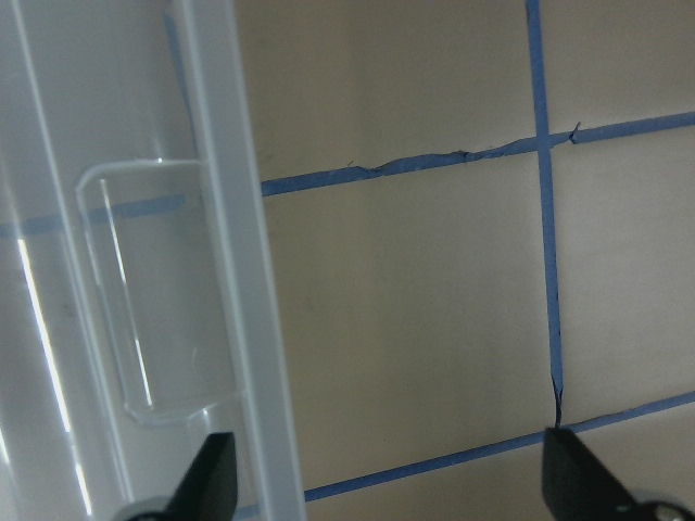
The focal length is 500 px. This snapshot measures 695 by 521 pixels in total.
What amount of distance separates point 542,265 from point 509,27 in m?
0.176

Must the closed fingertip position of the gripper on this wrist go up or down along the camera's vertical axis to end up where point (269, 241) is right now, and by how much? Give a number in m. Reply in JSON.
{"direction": "up", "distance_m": 0.071}

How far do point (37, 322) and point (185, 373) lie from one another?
10.2 cm

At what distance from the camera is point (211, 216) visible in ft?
1.117

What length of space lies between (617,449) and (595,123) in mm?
282

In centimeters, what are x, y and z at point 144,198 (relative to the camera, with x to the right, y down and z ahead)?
(-13.8, -3.9, 33.1)

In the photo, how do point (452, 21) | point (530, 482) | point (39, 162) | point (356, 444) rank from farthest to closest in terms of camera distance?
point (530, 482), point (356, 444), point (452, 21), point (39, 162)

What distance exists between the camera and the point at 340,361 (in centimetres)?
37.8

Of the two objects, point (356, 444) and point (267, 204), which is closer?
point (267, 204)

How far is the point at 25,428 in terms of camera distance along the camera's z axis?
346 mm

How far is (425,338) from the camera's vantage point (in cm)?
38.6

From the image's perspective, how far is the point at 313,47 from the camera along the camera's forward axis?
330 mm

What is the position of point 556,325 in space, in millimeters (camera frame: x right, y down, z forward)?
(163, 55, 404)

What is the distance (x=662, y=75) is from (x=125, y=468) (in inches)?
19.50

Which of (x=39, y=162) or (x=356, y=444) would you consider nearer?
(x=39, y=162)

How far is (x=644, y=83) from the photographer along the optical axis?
0.376 meters

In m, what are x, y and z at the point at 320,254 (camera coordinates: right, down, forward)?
(-0.024, -0.002, 0.359)

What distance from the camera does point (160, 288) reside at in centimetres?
34.4

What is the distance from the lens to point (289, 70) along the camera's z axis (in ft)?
1.084

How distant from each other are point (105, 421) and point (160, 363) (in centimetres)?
5.8

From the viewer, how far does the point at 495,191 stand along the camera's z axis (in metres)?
0.373

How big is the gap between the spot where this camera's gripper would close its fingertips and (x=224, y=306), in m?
0.221

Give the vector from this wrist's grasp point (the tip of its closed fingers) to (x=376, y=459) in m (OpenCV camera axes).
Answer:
(0.007, 0.101, 0.240)

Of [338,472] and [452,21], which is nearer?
[452,21]

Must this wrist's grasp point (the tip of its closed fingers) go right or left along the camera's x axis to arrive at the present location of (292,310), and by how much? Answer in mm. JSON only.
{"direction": "left", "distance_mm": 55}

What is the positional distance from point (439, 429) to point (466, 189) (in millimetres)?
192

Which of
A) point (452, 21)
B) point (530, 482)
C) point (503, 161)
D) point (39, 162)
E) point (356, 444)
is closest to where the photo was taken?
point (39, 162)
